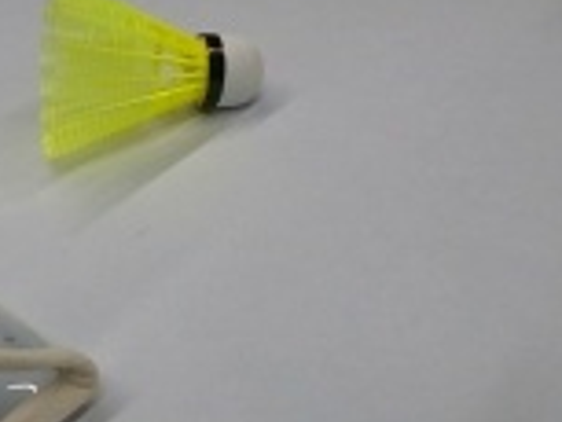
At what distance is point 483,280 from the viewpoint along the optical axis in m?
0.21

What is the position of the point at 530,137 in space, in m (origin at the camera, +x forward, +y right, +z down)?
(0.268, 0.078, -0.024)

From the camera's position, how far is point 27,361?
17.5cm

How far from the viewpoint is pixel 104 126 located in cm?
26.6

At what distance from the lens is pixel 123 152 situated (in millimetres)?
273

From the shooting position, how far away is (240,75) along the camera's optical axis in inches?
11.17

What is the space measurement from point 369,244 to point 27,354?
100mm

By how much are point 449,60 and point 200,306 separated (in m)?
0.16

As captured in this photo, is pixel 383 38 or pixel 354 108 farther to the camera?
pixel 383 38

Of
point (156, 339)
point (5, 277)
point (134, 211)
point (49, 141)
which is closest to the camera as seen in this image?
point (156, 339)

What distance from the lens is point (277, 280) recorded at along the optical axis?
21.6 centimetres

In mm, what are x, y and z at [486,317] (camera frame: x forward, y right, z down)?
(203, 49, 26)

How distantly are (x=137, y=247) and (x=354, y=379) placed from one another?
0.252ft

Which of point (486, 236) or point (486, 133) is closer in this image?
point (486, 236)

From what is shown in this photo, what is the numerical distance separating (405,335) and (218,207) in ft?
0.24

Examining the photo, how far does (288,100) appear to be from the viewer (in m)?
0.30

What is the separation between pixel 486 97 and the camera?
0.29 meters
